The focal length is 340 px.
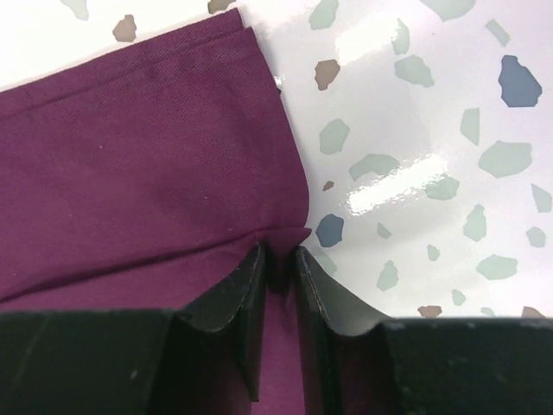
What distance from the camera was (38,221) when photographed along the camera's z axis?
0.147 meters

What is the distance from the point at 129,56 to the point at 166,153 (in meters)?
0.037

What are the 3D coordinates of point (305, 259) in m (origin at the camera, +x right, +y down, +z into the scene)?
(0.008, 0.017, 0.123)

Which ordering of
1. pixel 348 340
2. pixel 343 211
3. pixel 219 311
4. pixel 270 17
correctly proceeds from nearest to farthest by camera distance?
pixel 348 340 < pixel 219 311 < pixel 270 17 < pixel 343 211

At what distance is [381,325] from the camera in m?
0.033

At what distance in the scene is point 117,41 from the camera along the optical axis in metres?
0.122

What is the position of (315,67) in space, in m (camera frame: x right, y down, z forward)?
(0.012, -0.053, 0.123)

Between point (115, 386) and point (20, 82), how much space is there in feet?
0.482

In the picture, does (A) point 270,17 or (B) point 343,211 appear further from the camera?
(B) point 343,211

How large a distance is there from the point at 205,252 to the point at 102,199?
4.9 centimetres

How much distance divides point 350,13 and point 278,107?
40 mm

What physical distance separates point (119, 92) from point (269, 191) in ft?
0.223

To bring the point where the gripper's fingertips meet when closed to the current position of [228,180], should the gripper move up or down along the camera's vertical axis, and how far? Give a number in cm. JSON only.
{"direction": "up", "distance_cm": 3.1}

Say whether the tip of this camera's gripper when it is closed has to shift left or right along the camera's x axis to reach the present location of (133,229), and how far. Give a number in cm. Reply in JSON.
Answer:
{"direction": "left", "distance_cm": 6.4}

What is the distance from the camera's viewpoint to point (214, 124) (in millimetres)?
130

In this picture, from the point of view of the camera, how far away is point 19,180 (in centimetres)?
14.0

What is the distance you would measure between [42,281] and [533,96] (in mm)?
223

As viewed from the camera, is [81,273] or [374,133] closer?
[374,133]

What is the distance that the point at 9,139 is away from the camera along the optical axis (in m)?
0.134

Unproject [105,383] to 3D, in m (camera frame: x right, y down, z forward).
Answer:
(-0.016, 0.015, 0.030)

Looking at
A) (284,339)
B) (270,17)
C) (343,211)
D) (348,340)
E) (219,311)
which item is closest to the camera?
(348,340)

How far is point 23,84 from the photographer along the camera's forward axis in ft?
0.423

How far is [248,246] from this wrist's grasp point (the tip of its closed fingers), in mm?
14

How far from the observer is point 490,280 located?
0.507 feet

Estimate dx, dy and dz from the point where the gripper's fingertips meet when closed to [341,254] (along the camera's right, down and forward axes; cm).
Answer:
(2.8, 0.1, 0.3)

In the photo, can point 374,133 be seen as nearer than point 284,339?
Yes

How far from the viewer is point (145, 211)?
0.475 ft
